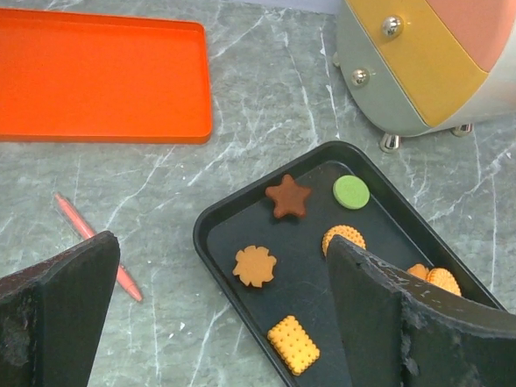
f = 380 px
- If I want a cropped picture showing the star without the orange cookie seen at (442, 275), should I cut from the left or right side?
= right
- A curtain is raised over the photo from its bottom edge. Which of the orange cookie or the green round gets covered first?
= the orange cookie
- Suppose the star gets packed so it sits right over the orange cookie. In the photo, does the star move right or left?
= right
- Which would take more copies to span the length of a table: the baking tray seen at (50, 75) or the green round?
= the green round
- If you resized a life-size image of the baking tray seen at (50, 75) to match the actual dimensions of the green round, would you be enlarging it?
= no
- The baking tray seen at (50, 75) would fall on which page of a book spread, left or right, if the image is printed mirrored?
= right
